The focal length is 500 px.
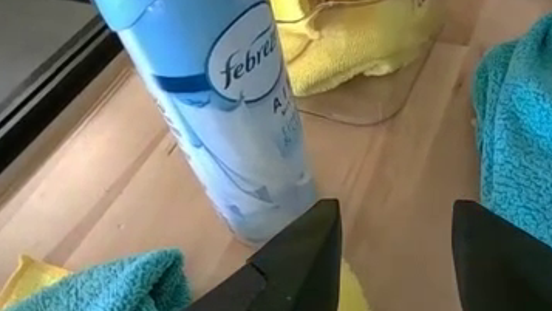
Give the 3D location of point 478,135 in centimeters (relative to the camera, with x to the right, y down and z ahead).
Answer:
(12.1, -1.2, 28.6)

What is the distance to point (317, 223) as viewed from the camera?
0.300 feet

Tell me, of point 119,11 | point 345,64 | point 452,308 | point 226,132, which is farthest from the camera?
point 345,64

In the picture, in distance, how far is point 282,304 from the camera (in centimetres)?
6.4

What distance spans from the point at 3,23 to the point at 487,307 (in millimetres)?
2590

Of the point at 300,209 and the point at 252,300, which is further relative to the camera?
the point at 300,209

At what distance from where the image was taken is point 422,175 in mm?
296

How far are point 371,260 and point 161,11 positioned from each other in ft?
0.560

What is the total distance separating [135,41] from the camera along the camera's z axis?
18.1 centimetres

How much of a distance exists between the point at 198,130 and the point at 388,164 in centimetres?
14.0

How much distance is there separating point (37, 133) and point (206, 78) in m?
0.253

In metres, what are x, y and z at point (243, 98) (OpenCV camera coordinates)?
(-0.012, -0.022, 0.199)

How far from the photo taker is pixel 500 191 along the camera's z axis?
0.780ft

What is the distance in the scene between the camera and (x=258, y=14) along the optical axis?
0.603ft

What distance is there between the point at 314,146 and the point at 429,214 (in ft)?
0.294

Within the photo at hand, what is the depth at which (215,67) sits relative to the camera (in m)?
0.185

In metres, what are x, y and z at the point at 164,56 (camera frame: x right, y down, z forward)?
(-0.038, -0.035, 0.181)

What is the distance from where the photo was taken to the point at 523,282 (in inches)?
2.65

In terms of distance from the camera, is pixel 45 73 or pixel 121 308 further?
pixel 45 73

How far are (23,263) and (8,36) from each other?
2.224 meters

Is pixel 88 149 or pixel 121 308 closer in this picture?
pixel 121 308

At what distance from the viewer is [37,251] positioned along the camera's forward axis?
1.070 feet

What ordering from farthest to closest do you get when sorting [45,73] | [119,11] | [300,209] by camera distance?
[45,73] > [300,209] > [119,11]
